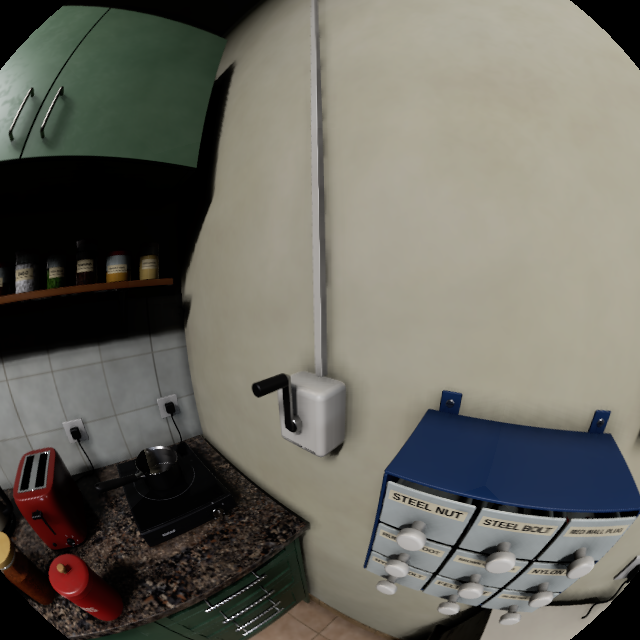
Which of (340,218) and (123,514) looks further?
(123,514)

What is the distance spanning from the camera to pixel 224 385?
66.0 cm

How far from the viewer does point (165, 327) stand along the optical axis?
0.770 metres

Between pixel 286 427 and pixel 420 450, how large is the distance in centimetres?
21.0

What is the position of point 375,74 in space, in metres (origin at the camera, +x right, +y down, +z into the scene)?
(0.093, -0.412, 0.255)

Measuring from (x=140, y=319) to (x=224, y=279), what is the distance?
409 millimetres

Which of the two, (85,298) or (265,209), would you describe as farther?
(85,298)

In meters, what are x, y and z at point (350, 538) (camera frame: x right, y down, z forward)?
(0.073, 0.526, 0.420)

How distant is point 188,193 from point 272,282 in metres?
0.614

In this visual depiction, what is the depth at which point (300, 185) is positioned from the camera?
38.9 cm

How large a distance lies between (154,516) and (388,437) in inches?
23.93

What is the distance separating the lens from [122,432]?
621 mm

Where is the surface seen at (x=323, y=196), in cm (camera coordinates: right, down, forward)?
(0.6, -19.7, 35.7)

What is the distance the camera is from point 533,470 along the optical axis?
0.135 m

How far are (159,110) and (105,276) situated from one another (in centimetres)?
53.8

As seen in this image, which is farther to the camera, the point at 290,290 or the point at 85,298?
the point at 85,298

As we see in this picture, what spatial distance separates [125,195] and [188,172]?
261mm

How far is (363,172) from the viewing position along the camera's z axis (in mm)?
310

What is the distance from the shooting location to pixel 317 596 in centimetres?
61.4

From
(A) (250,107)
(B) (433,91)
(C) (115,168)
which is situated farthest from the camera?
(A) (250,107)

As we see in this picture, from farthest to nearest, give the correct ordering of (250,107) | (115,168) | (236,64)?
(236,64), (250,107), (115,168)

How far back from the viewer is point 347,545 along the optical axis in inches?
16.95

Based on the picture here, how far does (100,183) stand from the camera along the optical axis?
0.398 m
